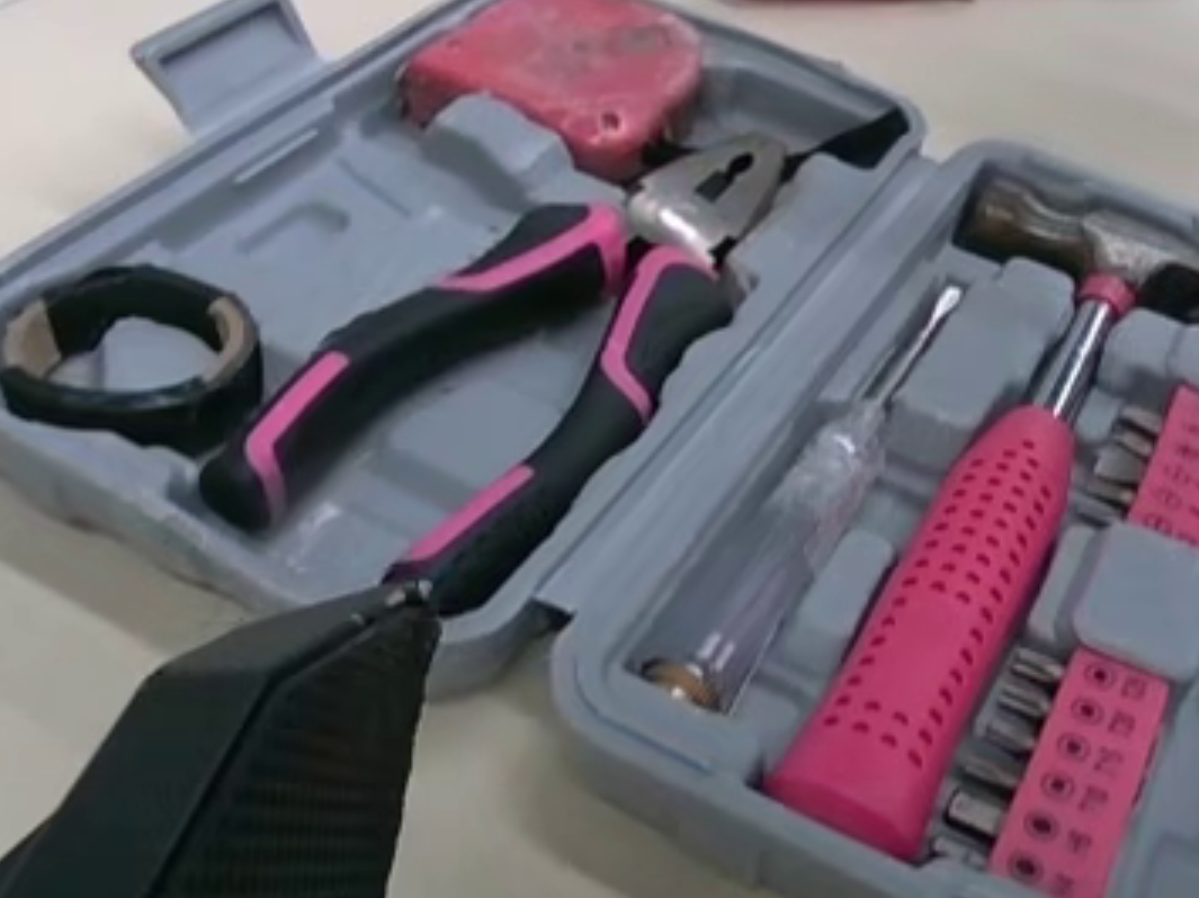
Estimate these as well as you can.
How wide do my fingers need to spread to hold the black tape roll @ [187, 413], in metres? 0.045
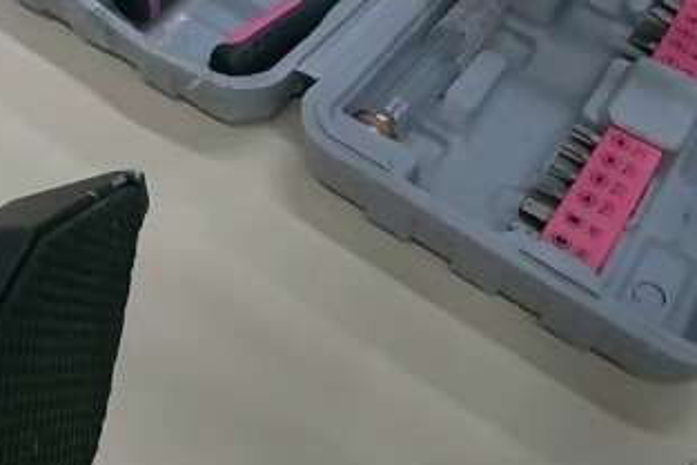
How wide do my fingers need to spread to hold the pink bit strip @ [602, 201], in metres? 0.016
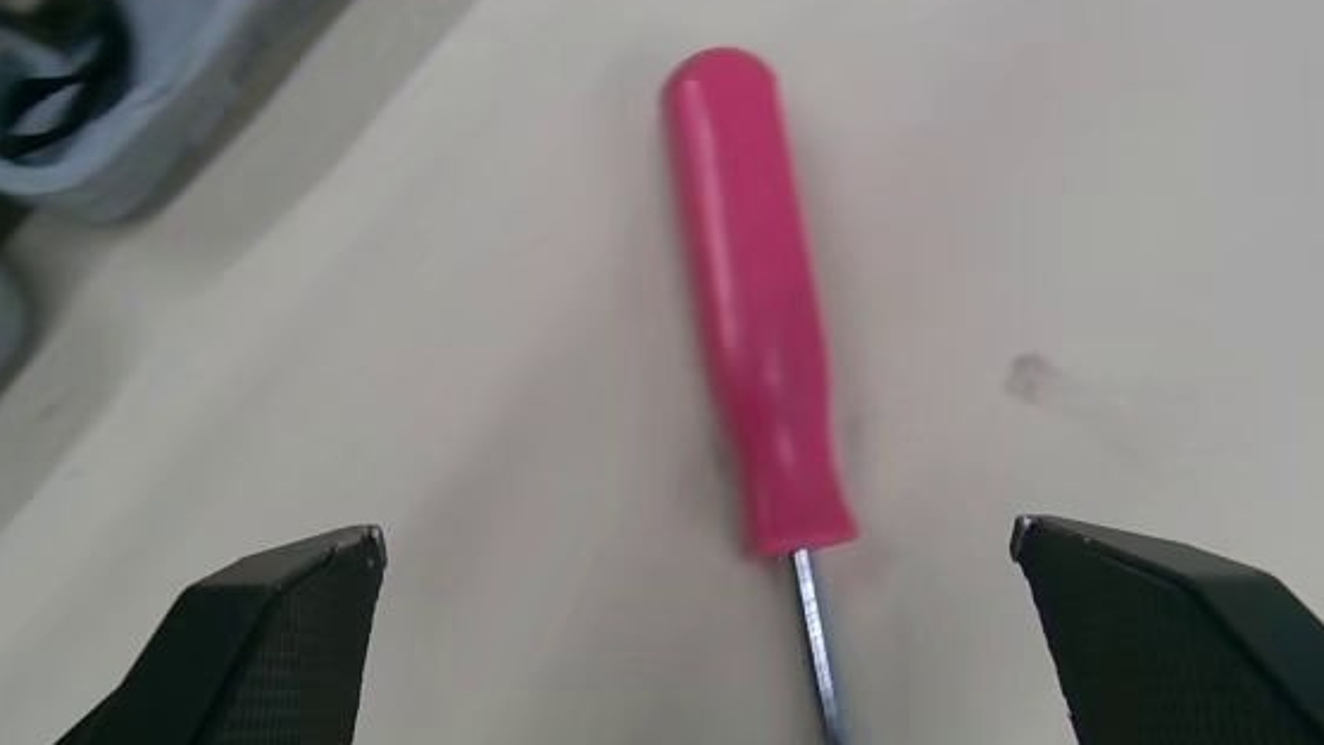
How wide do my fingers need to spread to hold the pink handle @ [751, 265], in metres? 0.019
